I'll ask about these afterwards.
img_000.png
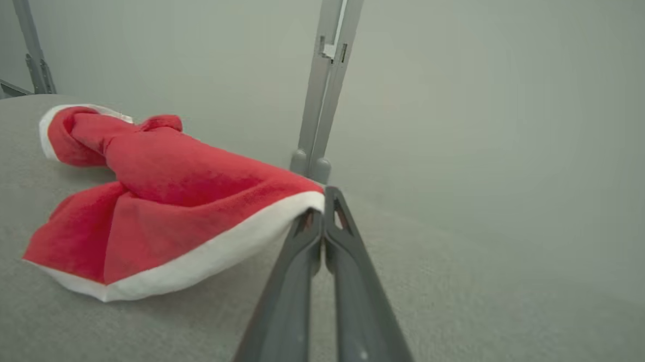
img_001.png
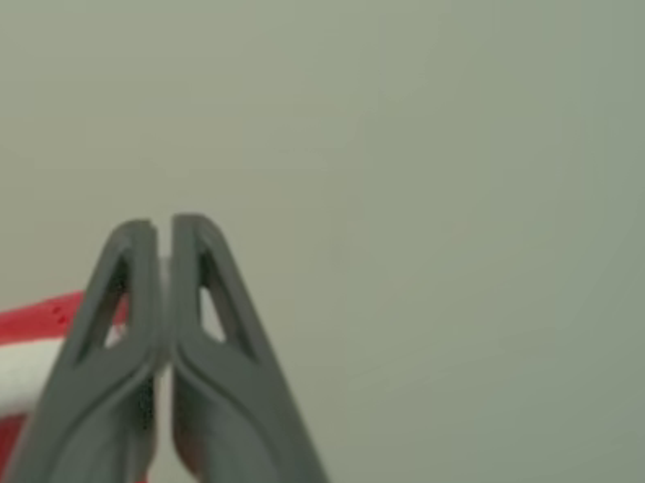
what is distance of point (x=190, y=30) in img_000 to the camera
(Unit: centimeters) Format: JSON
{"result_cm": 61.8}
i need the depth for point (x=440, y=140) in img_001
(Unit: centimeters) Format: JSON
{"result_cm": 47.1}
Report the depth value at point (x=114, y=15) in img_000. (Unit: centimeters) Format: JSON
{"result_cm": 66.7}
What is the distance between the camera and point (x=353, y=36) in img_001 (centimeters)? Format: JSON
{"result_cm": 45.8}
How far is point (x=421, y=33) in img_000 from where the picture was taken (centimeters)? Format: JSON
{"result_cm": 46.8}
